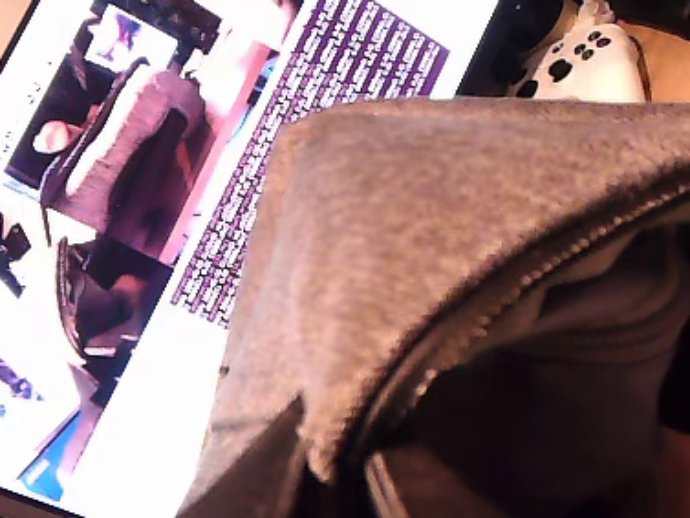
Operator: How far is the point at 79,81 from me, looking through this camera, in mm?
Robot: 541mm
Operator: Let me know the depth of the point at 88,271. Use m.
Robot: 0.549m
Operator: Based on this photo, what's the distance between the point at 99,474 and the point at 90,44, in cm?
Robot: 28.8cm
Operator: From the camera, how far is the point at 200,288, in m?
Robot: 0.580m
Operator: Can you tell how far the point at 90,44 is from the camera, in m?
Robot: 0.542m
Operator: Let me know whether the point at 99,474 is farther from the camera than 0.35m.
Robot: yes
